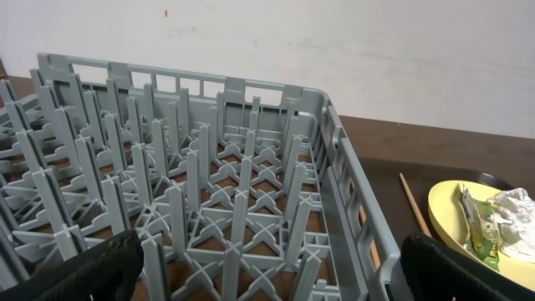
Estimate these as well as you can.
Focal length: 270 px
The along-axis distance from the fingertips to the wooden chopstick at (420,221) works out to 8 inches.
The separation between the fingertips and the plate at (446,216) measures 14 inches.
In the left-right direction, the wooden chopstick at (420,221) is displaced from the claw by 8 inches right.
